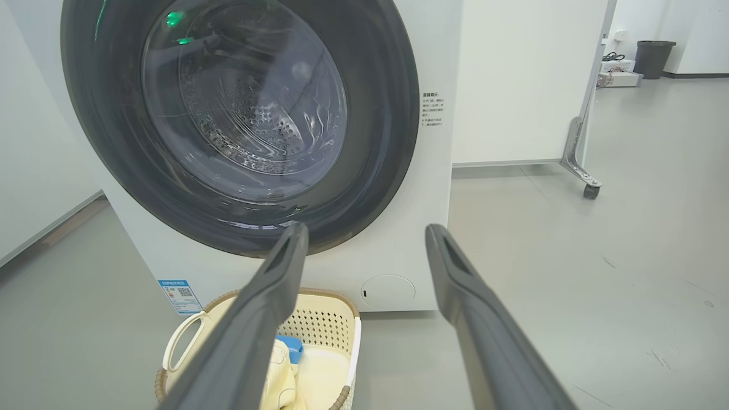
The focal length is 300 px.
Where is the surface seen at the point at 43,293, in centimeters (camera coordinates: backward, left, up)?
(-79.6, 94.5, -25.9)

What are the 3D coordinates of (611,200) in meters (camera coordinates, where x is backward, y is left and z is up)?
(-1.049, -0.854, 0.016)

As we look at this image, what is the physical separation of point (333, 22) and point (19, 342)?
1.023 meters

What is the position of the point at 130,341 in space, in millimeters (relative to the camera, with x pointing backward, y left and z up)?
(-644, 544, -316)

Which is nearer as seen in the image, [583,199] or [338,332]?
[338,332]

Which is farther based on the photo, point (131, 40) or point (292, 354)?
point (292, 354)

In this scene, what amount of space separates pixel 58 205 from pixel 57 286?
1.293 feet

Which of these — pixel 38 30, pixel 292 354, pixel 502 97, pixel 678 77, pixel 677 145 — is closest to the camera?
pixel 38 30

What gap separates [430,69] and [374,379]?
53.6 centimetres

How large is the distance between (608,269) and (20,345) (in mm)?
1485

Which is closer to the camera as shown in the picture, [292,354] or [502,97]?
[292,354]

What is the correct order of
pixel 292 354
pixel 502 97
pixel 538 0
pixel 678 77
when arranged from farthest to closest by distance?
pixel 678 77, pixel 502 97, pixel 538 0, pixel 292 354

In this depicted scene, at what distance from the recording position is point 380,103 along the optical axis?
395mm

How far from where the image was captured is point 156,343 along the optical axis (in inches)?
25.10

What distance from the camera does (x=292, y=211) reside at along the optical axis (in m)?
0.494

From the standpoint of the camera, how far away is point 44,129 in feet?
3.320

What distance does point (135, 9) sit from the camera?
0.374m

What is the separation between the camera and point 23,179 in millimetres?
924

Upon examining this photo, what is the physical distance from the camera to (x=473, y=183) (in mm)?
1223

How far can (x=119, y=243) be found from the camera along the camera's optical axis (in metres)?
0.997

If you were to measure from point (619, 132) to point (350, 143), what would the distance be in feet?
5.974

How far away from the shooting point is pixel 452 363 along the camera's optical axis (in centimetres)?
57.2

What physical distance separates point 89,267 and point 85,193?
0.445 metres
